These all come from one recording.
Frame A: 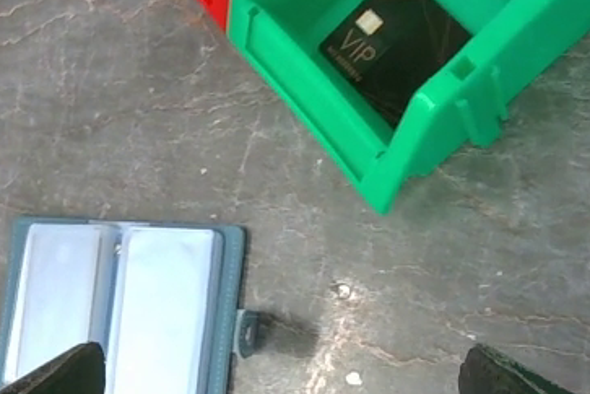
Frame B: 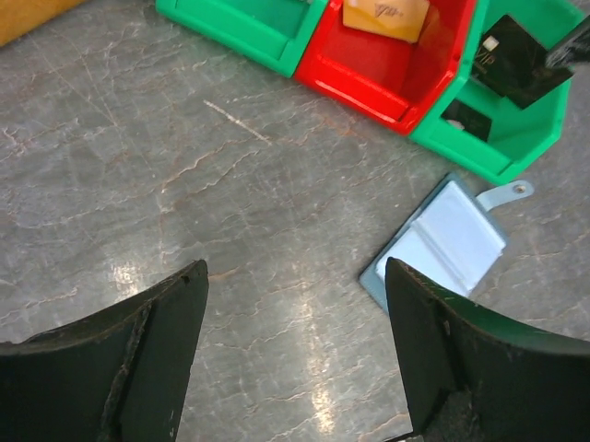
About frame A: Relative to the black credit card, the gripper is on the left.
